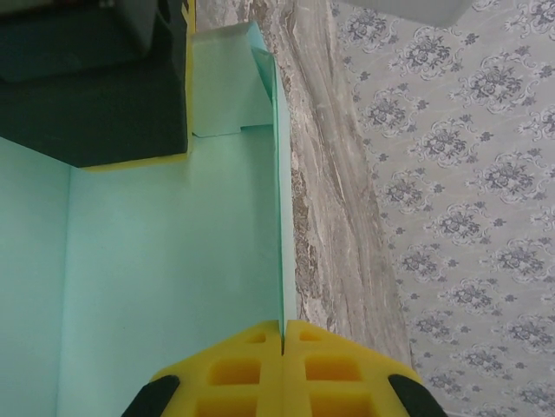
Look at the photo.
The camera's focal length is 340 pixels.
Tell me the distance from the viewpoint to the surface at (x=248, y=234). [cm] It's roughly 12.4 centimetres from the lens.
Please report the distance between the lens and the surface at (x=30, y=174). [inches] Roughly 4.7 inches.
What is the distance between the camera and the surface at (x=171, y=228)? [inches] Maybe 5.1 inches.
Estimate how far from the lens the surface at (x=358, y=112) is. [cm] The camera is 46.8 centimetres from the surface at (x=358, y=112).
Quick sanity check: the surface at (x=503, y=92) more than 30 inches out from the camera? Nope
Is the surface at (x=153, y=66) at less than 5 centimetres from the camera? Nope
